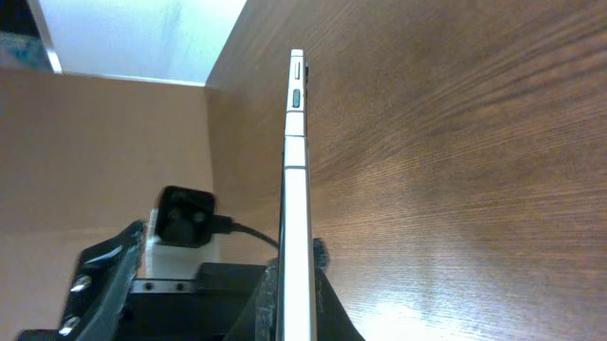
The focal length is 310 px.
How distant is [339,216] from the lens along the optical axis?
1.276ft

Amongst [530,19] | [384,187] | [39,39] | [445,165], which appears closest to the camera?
[530,19]

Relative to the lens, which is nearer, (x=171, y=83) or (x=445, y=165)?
(x=445, y=165)

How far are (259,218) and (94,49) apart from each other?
0.576 meters

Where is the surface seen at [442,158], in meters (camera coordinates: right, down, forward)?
(0.122, -0.009, 0.264)

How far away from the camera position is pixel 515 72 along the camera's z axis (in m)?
0.214

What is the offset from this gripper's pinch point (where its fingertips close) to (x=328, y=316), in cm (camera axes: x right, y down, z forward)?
(0.6, -0.4, -3.1)

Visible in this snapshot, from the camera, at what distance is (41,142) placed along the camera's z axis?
740 millimetres

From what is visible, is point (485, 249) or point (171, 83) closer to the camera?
point (485, 249)

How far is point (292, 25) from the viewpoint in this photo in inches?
18.96

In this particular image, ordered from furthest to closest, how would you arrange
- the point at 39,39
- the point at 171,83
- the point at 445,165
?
the point at 171,83 > the point at 39,39 > the point at 445,165

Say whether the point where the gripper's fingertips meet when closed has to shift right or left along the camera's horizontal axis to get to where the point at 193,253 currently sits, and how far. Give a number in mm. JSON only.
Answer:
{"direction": "left", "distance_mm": 81}

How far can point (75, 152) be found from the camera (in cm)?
76.9

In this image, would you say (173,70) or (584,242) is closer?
(584,242)

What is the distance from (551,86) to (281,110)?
38.0 cm

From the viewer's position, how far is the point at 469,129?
24.3cm

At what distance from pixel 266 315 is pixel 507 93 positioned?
23.5 cm

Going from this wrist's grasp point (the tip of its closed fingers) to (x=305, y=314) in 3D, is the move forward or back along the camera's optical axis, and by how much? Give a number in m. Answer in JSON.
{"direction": "back", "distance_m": 0.031}

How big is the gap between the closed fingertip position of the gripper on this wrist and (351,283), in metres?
0.299

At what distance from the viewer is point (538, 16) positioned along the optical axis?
20.2cm

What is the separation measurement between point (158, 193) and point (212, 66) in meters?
0.383

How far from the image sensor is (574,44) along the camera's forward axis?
186 mm

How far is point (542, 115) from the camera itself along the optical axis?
200 mm

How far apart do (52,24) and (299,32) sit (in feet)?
1.821

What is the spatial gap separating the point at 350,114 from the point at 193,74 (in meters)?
0.673

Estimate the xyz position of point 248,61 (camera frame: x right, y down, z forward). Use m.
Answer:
(-0.108, -0.227, 0.642)

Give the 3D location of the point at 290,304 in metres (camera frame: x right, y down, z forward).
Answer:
(-0.002, 0.030, 0.068)
